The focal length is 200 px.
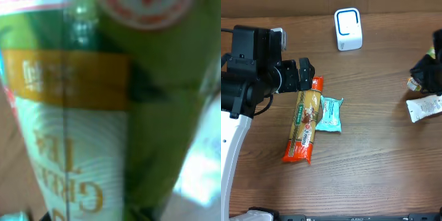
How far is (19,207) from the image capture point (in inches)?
12.11

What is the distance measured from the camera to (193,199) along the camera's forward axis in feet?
0.723

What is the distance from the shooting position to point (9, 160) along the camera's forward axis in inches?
11.63

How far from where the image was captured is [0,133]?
0.292 metres

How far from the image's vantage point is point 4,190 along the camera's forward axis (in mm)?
311

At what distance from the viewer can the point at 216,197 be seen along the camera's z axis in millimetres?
213

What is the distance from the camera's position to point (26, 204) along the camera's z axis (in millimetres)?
302

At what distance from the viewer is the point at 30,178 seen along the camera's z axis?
0.290 metres
